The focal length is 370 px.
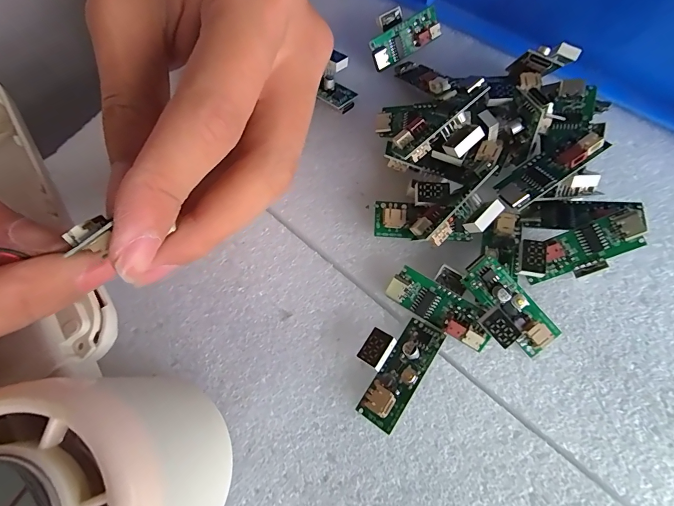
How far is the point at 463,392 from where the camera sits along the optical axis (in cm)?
12.8

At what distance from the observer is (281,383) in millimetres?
128

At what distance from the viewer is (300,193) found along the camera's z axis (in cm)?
15.1

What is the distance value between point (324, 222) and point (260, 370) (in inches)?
2.38

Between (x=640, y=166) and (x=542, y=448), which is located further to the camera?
(x=640, y=166)

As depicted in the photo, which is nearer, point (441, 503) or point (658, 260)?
point (441, 503)

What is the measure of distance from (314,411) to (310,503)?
28 mm

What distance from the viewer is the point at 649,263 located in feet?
0.481

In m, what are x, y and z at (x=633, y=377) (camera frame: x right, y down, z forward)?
(0.107, 0.045, 0.132)

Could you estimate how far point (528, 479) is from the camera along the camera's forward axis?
0.393 ft

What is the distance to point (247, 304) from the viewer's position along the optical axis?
136 millimetres

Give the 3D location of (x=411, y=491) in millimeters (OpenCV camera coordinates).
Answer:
(24, 77, 119)

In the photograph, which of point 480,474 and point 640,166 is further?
point 640,166

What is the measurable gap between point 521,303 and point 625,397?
49 millimetres

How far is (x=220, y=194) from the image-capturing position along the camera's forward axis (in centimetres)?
10.7

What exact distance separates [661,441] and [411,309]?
9.4 cm

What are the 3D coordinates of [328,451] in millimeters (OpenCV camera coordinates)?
(-3, 66, 122)

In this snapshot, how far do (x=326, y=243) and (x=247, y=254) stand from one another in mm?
31

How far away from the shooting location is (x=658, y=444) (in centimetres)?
12.4

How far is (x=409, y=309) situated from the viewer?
135 mm
